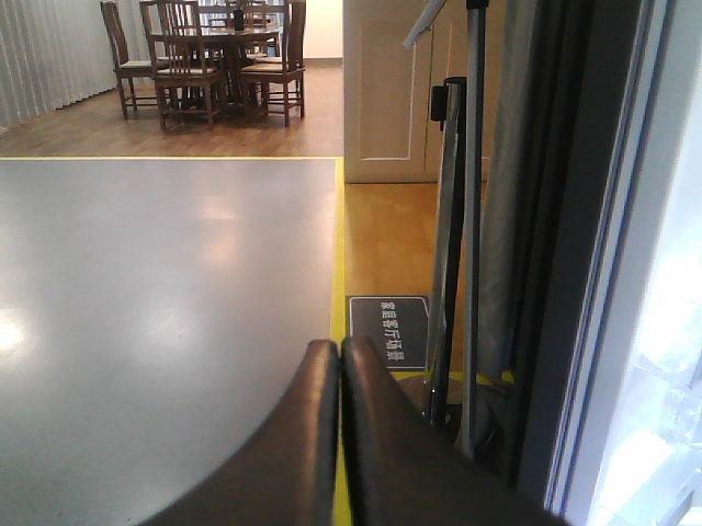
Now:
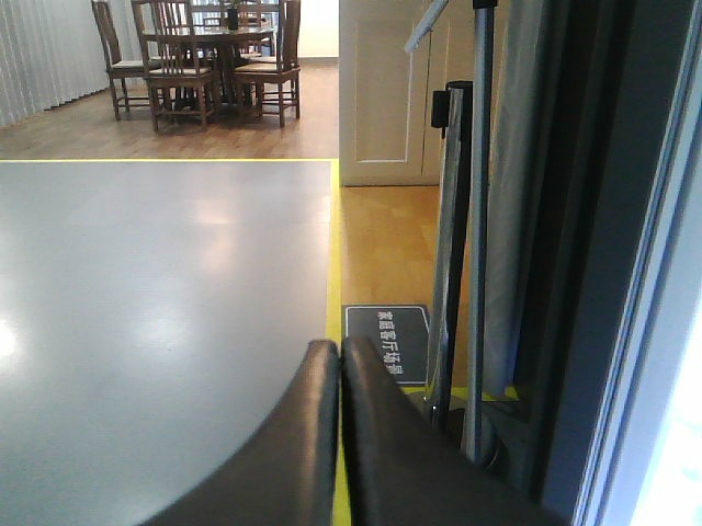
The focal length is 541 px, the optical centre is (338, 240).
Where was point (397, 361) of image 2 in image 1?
[399, 347]
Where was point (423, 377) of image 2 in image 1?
[423, 362]
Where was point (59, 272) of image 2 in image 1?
[73, 264]
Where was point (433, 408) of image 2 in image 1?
[432, 391]
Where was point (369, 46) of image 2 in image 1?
[372, 46]
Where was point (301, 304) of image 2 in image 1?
[306, 294]
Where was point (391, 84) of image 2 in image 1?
[394, 84]
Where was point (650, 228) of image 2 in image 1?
[611, 196]
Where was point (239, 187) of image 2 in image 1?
[246, 184]
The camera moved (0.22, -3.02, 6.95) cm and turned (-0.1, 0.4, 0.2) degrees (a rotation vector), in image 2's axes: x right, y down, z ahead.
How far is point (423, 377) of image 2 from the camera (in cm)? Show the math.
Same point in image 1: (423, 362)
Lens distortion: small
With the camera's turn undone = (423, 362) rotated by (0.1, -0.4, -0.2) degrees = (420, 361)
Disparity in y = 361 − 377 = -16 px
Pixels from centre = 361 − 240 = 121 px
Depth = (focal length × move down − pixels from centre × move ahead) / disparity = (541 × (-3.02) − 121 × 6.95) / (-16) = (-1633.82 − 840.95) / (-16) = -2474.77 / (-16) = 154.7 cm
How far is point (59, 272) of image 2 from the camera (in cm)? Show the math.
Same point in image 1: (73, 264)
Lens distortion: small
With the camera's turn undone = (73, 264) rotated by (0.1, -0.4, -0.2) degrees = (68, 264)
Disparity in x = 68 − 59 = 9 px, too small to triangulate
Estimated depth ≈ 225.6 cm
